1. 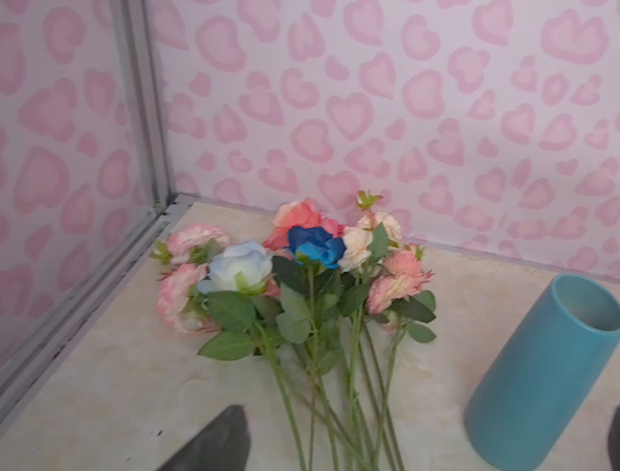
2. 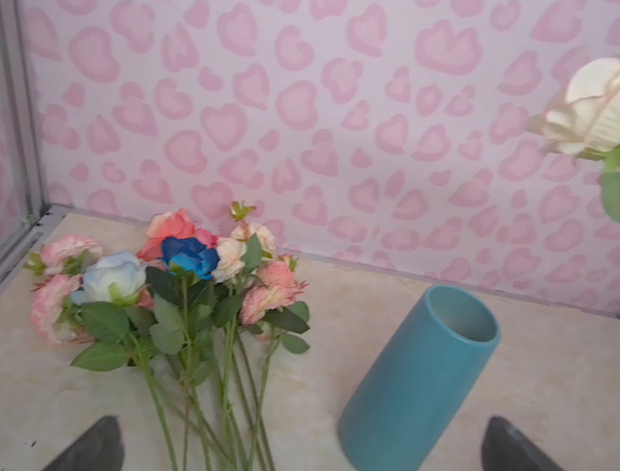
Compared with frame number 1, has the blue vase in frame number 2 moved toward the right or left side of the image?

left

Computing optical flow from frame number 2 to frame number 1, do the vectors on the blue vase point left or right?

right

